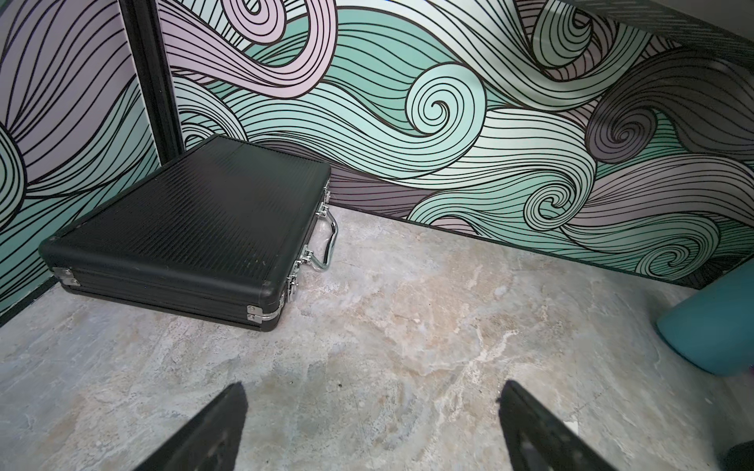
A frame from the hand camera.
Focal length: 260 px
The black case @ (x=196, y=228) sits 11.2 in from the gripper's fingertips.
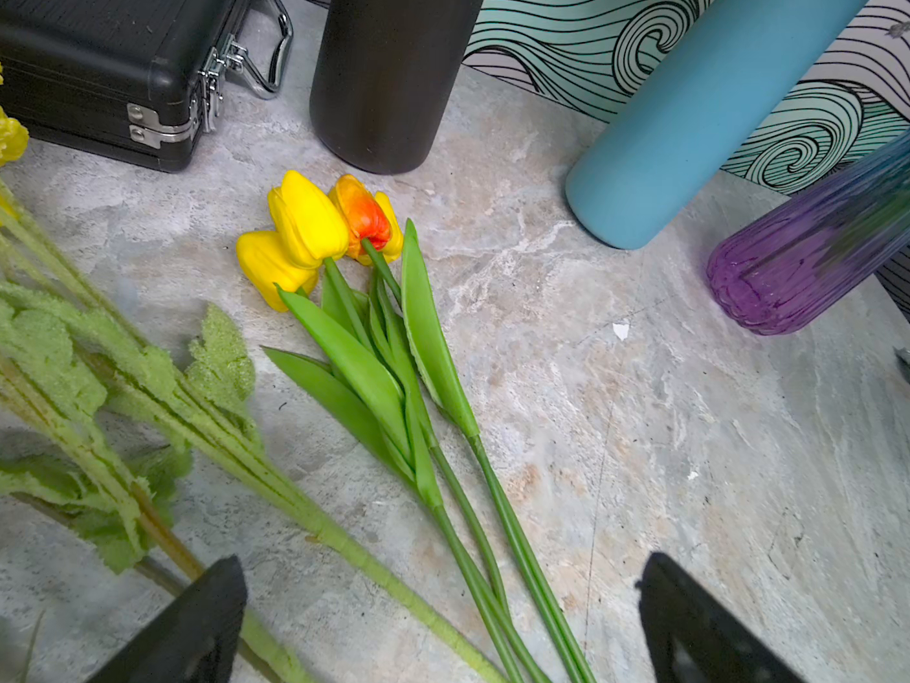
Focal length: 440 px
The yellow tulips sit 6.7 in from the gripper's fingertips.
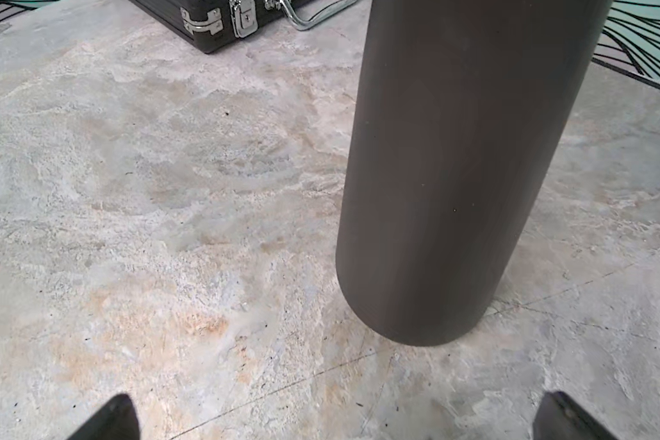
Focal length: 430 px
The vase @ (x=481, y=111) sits 3.9 in from the gripper's fingertips.
